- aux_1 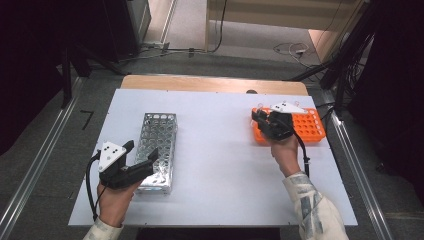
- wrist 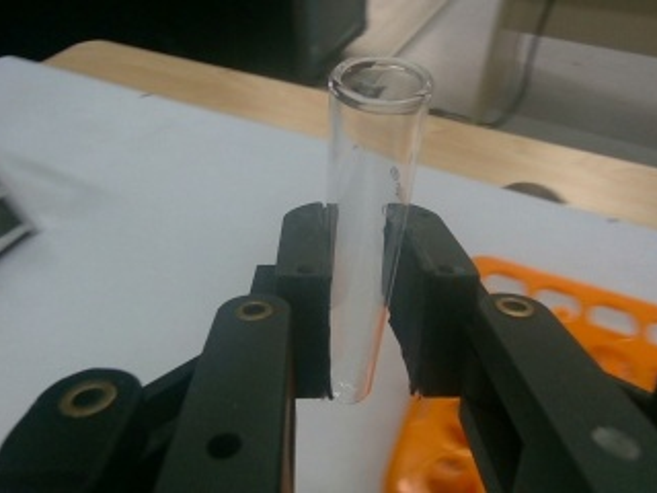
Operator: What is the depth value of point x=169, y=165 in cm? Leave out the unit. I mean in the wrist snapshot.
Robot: 34.3
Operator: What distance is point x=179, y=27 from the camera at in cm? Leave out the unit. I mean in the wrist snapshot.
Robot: 144.8
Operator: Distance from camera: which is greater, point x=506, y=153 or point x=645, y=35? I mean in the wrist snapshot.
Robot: point x=645, y=35
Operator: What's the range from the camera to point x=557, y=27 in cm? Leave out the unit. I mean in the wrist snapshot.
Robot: 117.2
